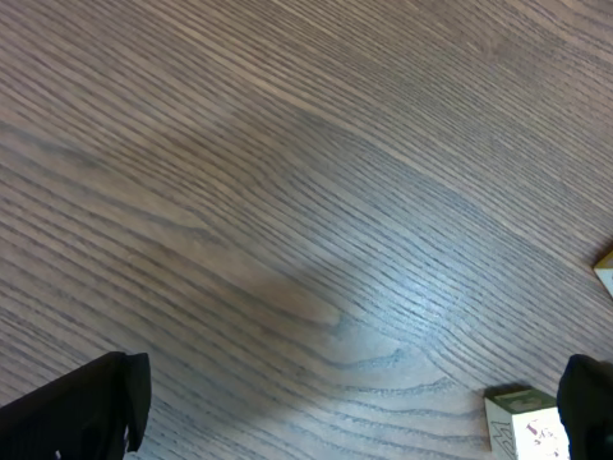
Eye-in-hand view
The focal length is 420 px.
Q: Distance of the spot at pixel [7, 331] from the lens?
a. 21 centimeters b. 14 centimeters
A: a. 21 centimeters
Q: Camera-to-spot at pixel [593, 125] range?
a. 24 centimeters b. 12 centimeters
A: a. 24 centimeters
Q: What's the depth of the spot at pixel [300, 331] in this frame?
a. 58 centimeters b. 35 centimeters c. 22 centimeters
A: c. 22 centimeters
